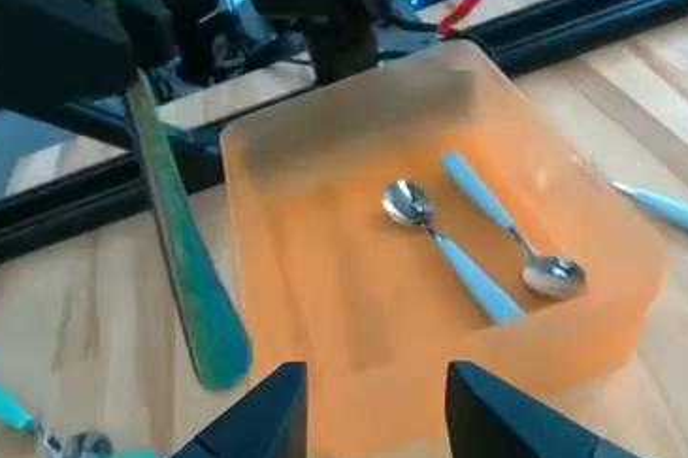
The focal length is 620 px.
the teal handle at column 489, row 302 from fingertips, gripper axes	2.9 inches to the right / 2.6 inches down / 8.5 inches forward.
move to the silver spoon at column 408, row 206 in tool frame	1.5 inches to the right / 1.3 inches down / 12.0 inches forward.
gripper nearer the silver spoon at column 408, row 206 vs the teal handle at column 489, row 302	The teal handle.
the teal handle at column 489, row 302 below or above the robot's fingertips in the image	Above.
